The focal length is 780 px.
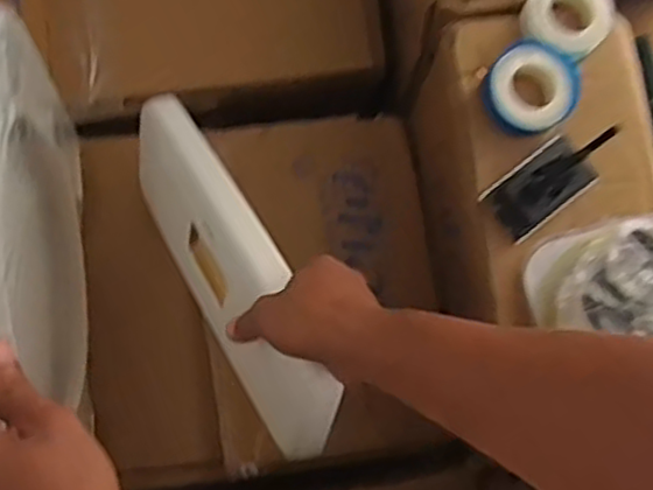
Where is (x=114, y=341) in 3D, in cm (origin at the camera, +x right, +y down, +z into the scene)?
(-20.7, 9.4, 75.7)

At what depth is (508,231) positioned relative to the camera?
611 mm

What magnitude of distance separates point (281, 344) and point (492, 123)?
25.3cm

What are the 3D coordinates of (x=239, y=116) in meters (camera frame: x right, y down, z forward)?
(-0.092, -0.137, 0.827)

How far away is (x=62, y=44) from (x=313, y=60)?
0.266 meters

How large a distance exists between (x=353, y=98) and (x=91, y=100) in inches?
10.90

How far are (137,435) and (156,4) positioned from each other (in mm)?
464

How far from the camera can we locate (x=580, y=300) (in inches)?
21.24

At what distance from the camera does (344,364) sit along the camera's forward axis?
49.3 cm

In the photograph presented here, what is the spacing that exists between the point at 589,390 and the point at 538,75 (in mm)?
335

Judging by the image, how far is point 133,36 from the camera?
84.2 cm

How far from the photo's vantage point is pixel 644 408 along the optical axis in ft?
1.100

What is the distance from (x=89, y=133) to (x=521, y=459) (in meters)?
0.579

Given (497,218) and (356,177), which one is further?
(356,177)

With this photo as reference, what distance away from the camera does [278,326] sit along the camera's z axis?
1.717ft

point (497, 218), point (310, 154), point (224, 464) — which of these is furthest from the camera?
point (310, 154)

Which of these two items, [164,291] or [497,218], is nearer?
[497,218]

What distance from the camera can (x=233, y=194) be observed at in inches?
24.89

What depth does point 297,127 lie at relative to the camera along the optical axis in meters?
0.817

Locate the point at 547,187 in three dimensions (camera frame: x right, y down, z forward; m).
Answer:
(0.165, -0.043, 0.587)

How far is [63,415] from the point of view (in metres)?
0.382

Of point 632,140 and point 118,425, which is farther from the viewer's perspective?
point 118,425

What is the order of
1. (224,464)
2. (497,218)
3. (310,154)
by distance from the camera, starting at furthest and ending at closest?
1. (310,154)
2. (224,464)
3. (497,218)
